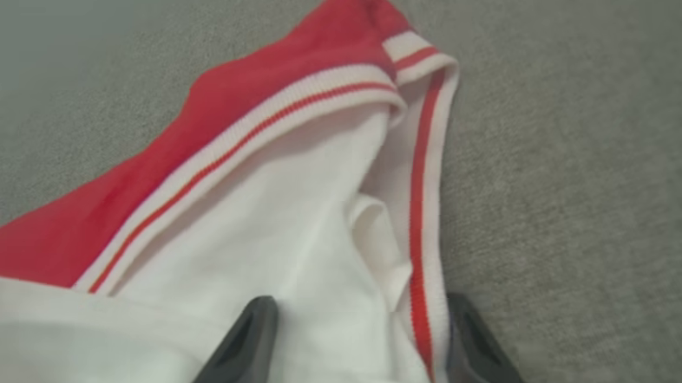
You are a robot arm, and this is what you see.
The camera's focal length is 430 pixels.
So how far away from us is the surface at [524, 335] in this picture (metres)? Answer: 0.080 m.
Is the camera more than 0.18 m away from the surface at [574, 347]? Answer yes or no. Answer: No.
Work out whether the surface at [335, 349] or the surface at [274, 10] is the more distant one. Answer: The surface at [274, 10].
